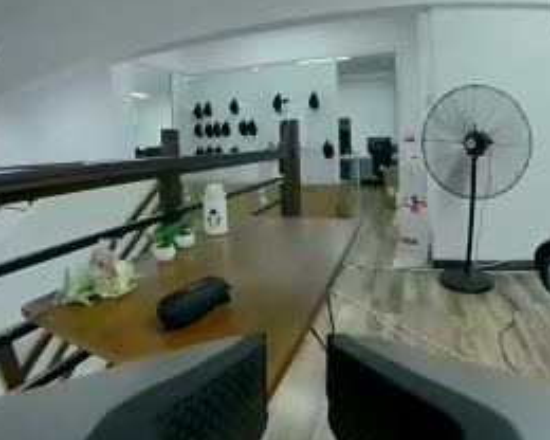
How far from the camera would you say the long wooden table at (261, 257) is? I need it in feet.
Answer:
3.0 ft
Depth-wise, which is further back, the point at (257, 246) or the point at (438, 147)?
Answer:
the point at (438, 147)
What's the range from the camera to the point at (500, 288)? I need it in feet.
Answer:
6.5 ft
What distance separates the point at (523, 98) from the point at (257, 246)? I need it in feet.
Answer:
7.5 ft
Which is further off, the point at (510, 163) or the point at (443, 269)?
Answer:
the point at (443, 269)
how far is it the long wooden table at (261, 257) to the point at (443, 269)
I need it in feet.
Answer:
6.9 ft
